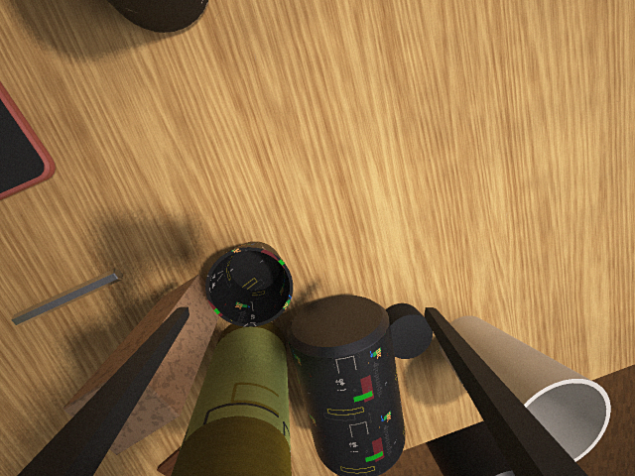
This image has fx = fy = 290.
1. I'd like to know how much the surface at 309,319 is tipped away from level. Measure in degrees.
~90°
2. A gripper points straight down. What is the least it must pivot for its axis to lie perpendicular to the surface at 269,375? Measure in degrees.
~90°
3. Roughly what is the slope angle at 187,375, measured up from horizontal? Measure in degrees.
~90°
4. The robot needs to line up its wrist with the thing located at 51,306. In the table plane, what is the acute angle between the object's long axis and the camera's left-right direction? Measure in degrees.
~24°
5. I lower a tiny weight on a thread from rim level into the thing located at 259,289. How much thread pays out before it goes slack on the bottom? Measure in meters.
~0.04 meters
